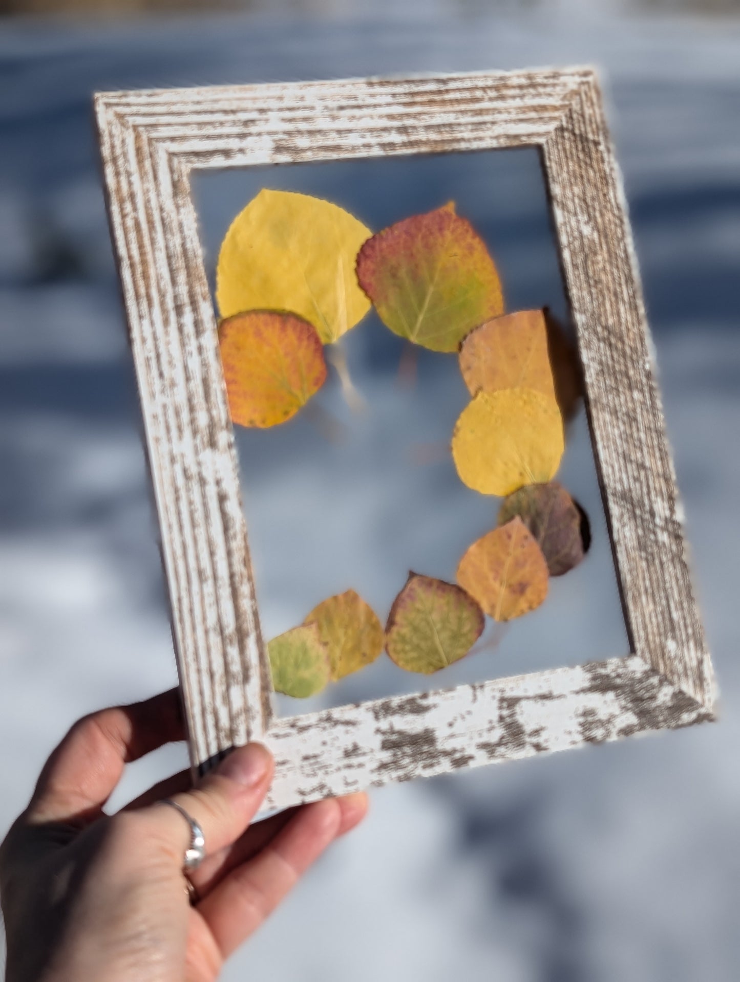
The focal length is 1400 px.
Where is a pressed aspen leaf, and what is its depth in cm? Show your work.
Pixel: (293, 261)
Opposite edges: (226, 236), (367, 301)
Span in pixels = sqrt((367 - 226)**2 + (301 - 236)**2) = 155 px
Actual span ~ 5.2 cm
Depth = focal length * actual span / span in pixels = 1400 * 5.2 / 155 = 47.0 cm
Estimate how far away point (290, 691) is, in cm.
45.4
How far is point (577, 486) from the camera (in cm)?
47.7
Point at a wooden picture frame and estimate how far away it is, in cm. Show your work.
Pixel: (207, 433)
Opposite edges: (284, 85), (497, 757)
Span in pixels = sqrt((497 - 284)**2 + (757 - 85)**2) = 705 px
Actual span ~ 23.1 cm
Depth = focal length * actual span / span in pixels = 1400 * 23.1 / 705 = 45.9 cm
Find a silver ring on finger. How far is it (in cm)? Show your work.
Pixel: (194, 838)
Opposite edges: (171, 799), (196, 868)
Span in pixels = sqrt((196 - 171)**2 + (868 - 799)**2) = 73 px
Actual span ~ 2.4 cm
Depth = focal length * actual span / span in pixels = 1400 * 2.4 / 73 = 46.0 cm
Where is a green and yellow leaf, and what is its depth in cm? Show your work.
Pixel: (431, 279)
Opposite edges: (373, 236), (485, 320)
Span in pixels = sqrt((485 - 373)**2 + (320 - 236)**2) = 140 px
Actual span ~ 4.8 cm
Depth = focal length * actual span / span in pixels = 1400 * 4.8 / 140 = 48.0 cm
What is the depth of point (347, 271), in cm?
46.8
